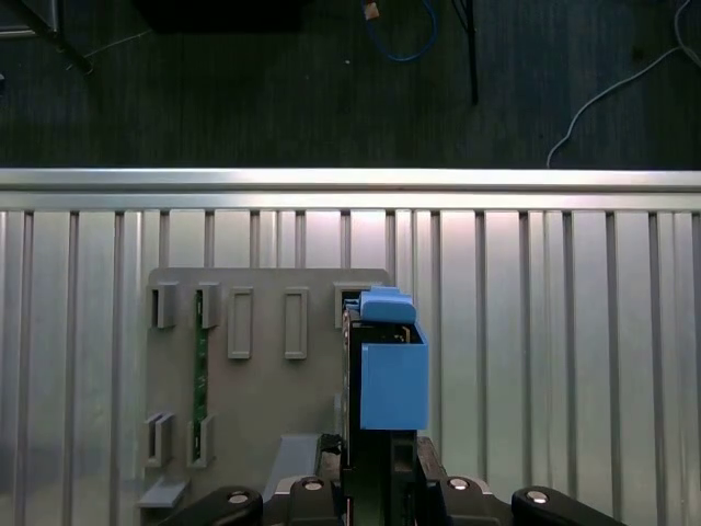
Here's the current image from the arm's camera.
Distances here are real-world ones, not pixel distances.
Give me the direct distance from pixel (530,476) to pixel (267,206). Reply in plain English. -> Best guess: 13.0 inches.
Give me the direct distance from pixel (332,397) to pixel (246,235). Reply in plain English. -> Best guess: 6.2 inches.
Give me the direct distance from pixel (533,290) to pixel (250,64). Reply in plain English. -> Best guess: 43.9 inches.
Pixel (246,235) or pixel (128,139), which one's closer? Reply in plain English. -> Closer: pixel (246,235)
